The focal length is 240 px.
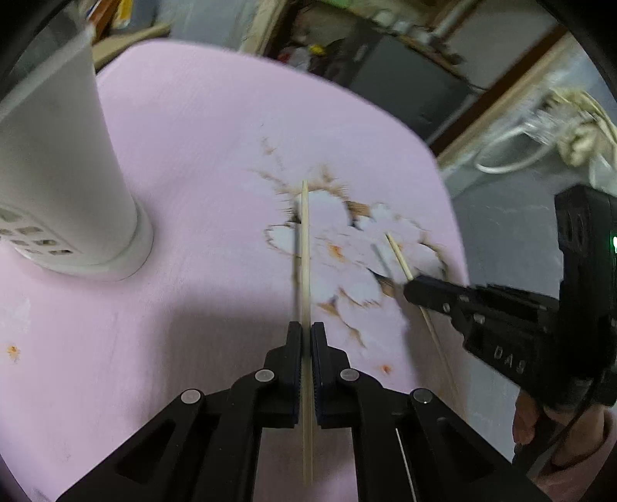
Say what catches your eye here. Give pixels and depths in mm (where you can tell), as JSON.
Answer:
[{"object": "white holder", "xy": [58, 155]}, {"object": "pink worktop", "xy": [193, 155], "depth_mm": 159}]

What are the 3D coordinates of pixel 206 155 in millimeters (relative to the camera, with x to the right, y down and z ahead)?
(-79, -91, 163)

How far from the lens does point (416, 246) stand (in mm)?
214

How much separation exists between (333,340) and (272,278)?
0.055 m

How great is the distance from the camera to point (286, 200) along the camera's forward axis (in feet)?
0.579

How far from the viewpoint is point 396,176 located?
0.248m

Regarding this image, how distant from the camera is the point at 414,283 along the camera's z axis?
6.24 inches

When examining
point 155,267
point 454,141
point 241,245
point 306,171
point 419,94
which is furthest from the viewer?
point 419,94

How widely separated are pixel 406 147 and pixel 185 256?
0.316m

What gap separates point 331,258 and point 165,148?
0.162 m

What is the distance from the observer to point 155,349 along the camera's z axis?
4.10 inches

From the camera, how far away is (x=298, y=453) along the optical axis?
0.110m

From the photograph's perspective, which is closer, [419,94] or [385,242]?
[385,242]

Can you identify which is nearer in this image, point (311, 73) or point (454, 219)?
point (454, 219)

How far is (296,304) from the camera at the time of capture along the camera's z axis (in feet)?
0.481

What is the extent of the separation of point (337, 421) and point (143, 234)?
0.436ft

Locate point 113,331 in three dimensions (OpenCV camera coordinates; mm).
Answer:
(-107, 34, 97)

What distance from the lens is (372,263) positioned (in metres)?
0.184
